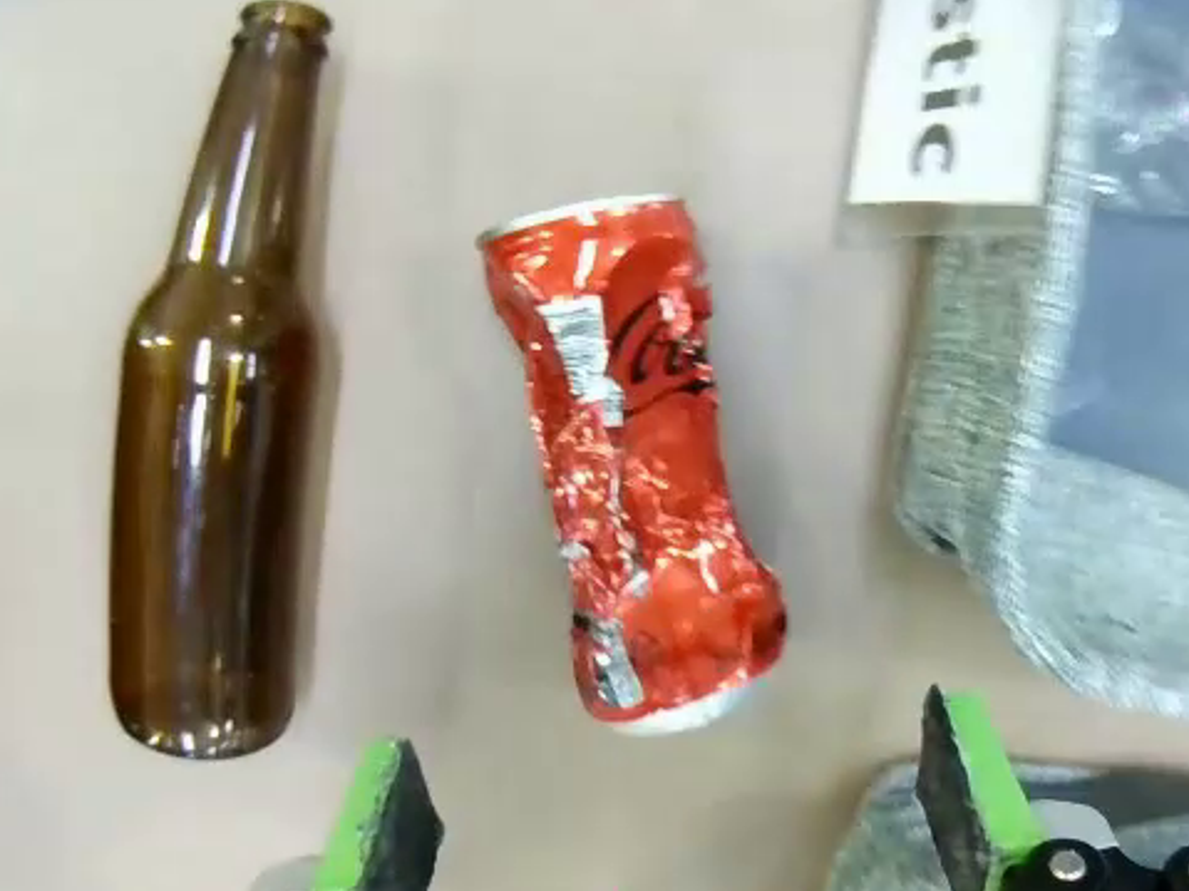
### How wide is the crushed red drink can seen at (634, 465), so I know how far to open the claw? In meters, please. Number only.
0.044

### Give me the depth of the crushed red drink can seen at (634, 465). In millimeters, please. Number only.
205

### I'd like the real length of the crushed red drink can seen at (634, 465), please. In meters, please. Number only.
0.121

